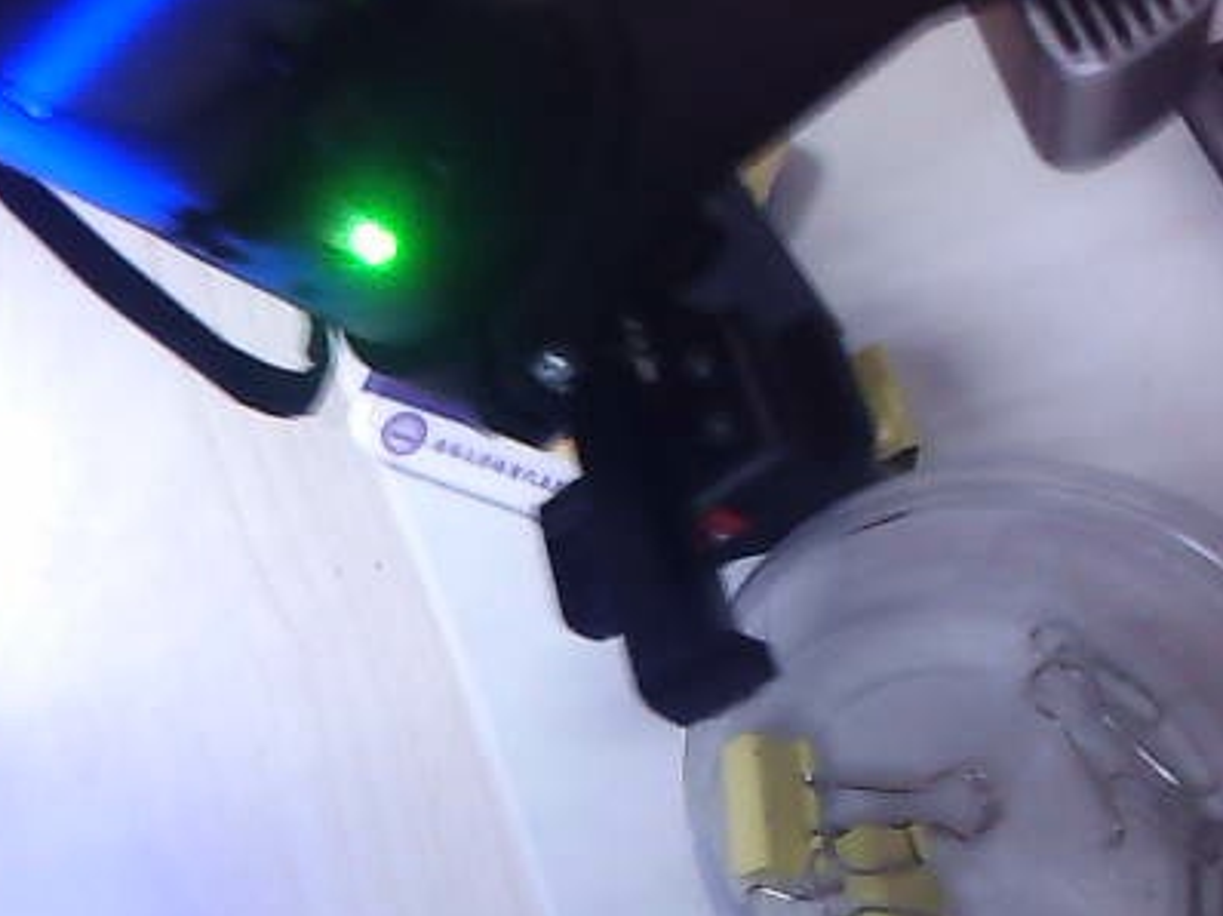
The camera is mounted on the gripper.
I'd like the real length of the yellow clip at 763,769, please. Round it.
3 centimetres
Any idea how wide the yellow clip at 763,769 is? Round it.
2 centimetres
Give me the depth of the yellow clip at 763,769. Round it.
26 centimetres
